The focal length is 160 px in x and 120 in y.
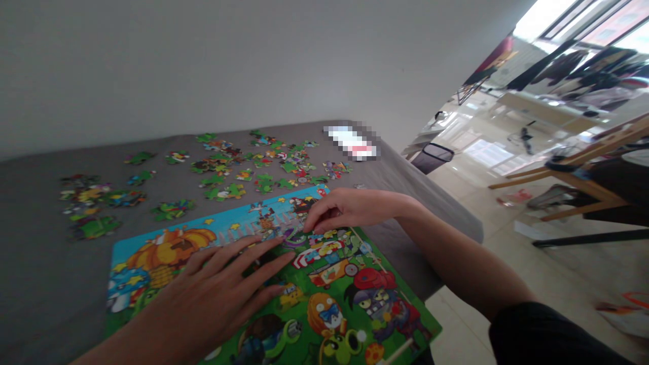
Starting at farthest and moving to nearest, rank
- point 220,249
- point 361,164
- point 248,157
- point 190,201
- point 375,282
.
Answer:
point 361,164 > point 248,157 > point 190,201 > point 375,282 > point 220,249

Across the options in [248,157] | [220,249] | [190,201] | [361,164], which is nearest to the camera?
[220,249]

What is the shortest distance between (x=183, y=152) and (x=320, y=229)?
0.320 metres

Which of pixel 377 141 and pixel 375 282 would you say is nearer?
pixel 375 282

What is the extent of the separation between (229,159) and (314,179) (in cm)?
17.3

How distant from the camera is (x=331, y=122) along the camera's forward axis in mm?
457

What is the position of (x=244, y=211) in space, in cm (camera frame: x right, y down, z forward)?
(-13.2, 5.9, 25.3)

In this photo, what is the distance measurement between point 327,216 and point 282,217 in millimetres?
73

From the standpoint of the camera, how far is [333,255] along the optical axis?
23.2 cm

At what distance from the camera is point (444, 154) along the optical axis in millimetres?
1257

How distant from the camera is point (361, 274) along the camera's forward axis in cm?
21.9

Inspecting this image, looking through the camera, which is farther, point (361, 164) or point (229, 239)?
point (361, 164)

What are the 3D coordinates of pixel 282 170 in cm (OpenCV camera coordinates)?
(-9.3, -3.5, 32.2)

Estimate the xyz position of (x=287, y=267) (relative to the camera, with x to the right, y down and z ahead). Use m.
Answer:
(-0.054, 0.147, 0.213)

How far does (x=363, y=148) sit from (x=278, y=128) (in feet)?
0.716

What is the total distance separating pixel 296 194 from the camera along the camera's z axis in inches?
11.62

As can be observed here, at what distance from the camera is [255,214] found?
9.97 inches

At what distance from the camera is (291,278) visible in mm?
205

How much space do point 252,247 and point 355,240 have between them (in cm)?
14.6

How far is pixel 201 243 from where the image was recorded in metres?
0.214

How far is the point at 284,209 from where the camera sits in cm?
26.6

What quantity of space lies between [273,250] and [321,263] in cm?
7.0
